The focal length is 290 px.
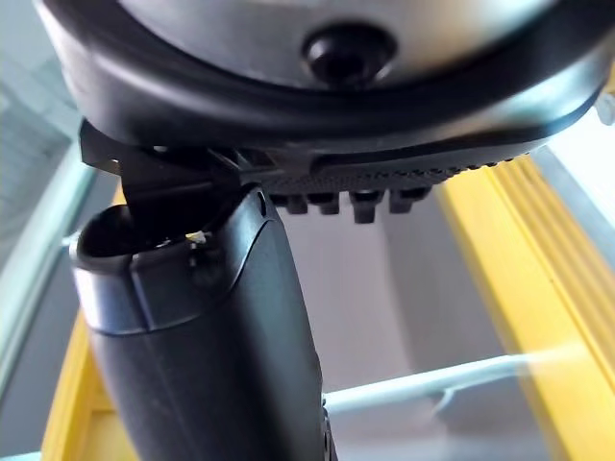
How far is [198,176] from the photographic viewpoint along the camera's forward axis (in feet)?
0.220

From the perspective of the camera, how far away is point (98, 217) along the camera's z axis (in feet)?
0.230

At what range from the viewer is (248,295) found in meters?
0.061

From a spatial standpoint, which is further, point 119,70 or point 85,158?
point 85,158

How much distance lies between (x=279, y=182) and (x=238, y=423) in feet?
0.197

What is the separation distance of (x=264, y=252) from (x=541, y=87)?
6.5cm

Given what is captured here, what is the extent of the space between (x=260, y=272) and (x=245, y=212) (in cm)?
1.4

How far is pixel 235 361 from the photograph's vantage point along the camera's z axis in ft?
0.196

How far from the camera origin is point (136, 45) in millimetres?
47

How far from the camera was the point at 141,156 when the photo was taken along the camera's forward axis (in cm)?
6.7

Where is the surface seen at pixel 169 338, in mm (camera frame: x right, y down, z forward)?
(-27, 19, 54)

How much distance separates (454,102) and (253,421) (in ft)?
0.255

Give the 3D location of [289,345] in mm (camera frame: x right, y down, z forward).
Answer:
(-6, 29, 77)

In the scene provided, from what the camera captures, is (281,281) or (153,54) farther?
(281,281)

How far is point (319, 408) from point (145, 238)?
0.072 metres

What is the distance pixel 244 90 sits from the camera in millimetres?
51

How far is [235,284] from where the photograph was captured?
2.29 inches

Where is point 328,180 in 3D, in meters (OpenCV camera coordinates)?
(0.004, -0.015, 0.080)

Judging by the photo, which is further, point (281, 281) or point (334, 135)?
point (281, 281)

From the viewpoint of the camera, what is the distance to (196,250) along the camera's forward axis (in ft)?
0.178

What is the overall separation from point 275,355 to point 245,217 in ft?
0.110
